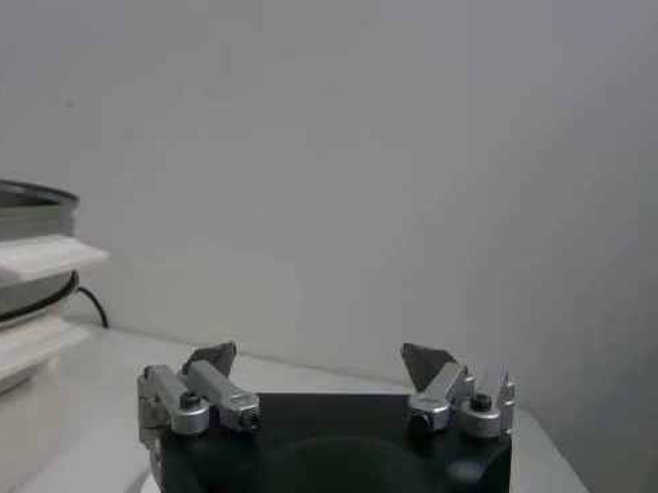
Need depth of pixel [574, 383] from the camera. No need to be exact.
Answer:
Seen from the camera, pixel [574, 383] lies at a depth of 58 centimeters.
Camera distance of pixel [539, 188]? No need to be exact.
Answer:
Relative to the camera, pixel [539, 188] sits at a depth of 55 centimeters.
Not the pixel distance, the real one: how far is pixel [651, 331] from pixel [638, 292]? No need to be exact.
Answer:
Pixel [651, 331] and pixel [638, 292] sit about 5 centimeters from each other.
What's the camera's distance to pixel [651, 331]? No need to be exact.
Answer:
From the lens, pixel [651, 331] is about 56 centimeters away.
Tell me the distance from the viewpoint to pixel [536, 71]. No need to be exact.
Answer:
In camera coordinates, pixel [536, 71] has a depth of 54 centimeters.
Could you tell me how far apart pixel [539, 188] and pixel [574, 383] really are? No need to be exact.
Answer:
The real-world distance between pixel [539, 188] and pixel [574, 383] is approximately 26 centimeters.
